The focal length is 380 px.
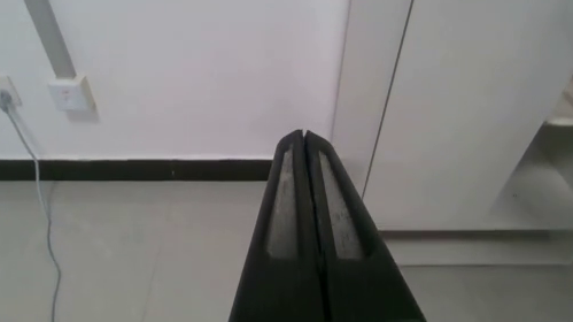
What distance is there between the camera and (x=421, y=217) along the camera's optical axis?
0.643 m

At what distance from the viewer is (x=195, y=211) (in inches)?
31.78

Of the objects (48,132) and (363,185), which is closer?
(363,185)

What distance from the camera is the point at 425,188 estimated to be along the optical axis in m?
0.589

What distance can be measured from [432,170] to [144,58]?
1.722 feet

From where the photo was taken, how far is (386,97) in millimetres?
466

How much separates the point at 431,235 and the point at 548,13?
1.552ft

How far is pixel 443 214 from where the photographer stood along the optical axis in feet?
2.096

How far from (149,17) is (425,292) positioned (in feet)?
2.294

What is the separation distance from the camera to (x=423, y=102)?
0.477 meters

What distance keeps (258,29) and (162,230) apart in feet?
1.449

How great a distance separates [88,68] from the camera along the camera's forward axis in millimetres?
677

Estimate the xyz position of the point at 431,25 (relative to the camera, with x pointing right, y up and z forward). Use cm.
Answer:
(15.5, 14.5, 40.9)

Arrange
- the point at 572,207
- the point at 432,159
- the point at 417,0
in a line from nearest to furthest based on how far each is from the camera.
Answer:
the point at 417,0 < the point at 432,159 < the point at 572,207

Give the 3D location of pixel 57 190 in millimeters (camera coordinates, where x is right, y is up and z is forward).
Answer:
(-512, -65, 821)

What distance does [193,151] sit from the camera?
2.668 feet

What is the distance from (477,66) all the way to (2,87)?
0.797 meters

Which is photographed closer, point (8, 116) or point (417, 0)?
point (417, 0)

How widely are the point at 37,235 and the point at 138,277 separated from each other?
0.244m

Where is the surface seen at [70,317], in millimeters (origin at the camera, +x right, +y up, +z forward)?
(-375, -272, 638)

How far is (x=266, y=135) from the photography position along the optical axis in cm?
79.9

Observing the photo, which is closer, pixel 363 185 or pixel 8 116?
pixel 363 185

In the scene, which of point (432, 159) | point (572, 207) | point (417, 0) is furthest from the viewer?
point (572, 207)
